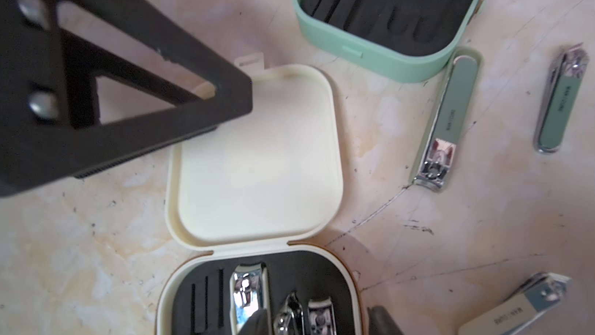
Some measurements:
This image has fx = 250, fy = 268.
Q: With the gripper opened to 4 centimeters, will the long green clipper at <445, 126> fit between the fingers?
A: yes
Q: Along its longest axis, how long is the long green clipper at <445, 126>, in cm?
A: The physical length of the long green clipper at <445, 126> comes to roughly 8.7 centimeters.
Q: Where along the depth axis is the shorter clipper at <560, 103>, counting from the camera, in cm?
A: The distance from the camera to the shorter clipper at <560, 103> is 13.8 centimeters.
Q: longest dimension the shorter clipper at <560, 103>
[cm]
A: The span of the shorter clipper at <560, 103> along its longest direction is 6.6 centimeters.
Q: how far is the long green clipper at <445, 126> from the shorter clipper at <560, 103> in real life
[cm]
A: The segment joining the shorter clipper at <560, 103> and the long green clipper at <445, 126> has a length of 6.6 centimeters.
